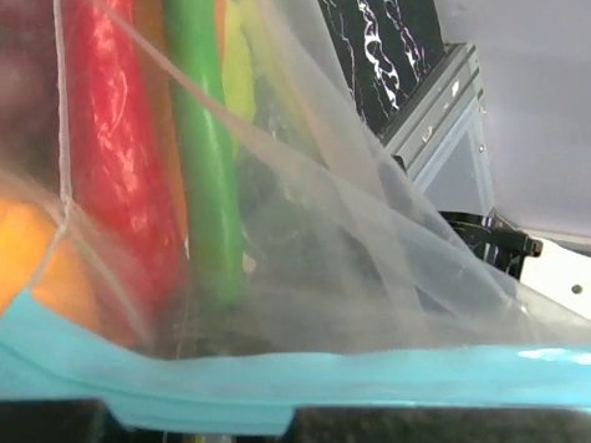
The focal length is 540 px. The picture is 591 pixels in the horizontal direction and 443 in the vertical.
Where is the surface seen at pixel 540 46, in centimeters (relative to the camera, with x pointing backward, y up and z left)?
(-61.1, 18.4, -25.5)

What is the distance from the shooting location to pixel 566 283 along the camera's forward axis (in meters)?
0.419

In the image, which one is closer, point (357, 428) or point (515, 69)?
point (357, 428)

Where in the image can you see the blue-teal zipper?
(350, 378)

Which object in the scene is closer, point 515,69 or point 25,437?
point 25,437

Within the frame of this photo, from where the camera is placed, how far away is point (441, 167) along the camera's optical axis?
642 mm

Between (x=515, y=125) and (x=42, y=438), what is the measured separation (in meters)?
0.744

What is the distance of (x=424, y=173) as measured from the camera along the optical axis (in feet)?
2.014

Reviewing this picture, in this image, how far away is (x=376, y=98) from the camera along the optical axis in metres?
0.516

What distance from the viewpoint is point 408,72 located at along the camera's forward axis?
0.557 meters

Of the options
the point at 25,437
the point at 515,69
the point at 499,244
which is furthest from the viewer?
the point at 515,69

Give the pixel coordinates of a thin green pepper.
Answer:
(200, 121)

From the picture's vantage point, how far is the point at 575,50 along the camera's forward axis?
59.7 centimetres

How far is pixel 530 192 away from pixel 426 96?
10.84 inches

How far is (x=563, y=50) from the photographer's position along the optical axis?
1.979 feet

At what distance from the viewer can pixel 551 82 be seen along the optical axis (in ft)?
2.103

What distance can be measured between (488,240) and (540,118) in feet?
1.091

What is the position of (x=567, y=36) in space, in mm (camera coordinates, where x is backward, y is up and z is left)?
(-588, 186, -272)

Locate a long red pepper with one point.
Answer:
(121, 171)

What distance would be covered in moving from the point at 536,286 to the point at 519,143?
35.2cm
